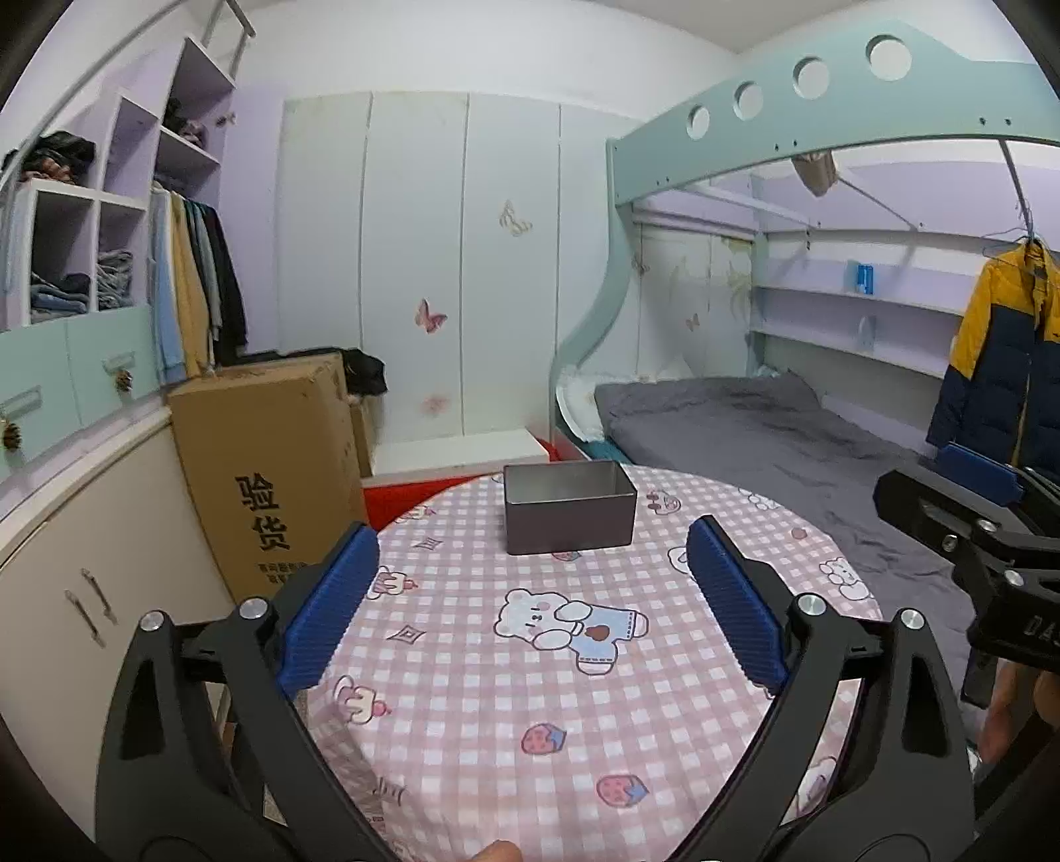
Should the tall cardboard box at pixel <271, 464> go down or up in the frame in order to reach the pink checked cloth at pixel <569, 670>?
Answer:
down
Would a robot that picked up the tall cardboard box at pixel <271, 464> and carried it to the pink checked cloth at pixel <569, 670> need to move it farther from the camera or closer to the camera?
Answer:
closer
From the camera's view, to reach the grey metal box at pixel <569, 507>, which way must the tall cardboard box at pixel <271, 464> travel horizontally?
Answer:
right
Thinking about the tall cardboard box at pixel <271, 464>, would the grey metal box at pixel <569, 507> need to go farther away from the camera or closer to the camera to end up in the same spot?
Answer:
farther
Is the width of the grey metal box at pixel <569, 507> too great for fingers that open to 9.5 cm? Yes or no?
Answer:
yes
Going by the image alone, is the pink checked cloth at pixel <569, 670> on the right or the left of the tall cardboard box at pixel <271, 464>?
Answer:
right
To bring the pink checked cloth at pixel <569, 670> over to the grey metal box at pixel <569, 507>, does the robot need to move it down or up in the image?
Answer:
up
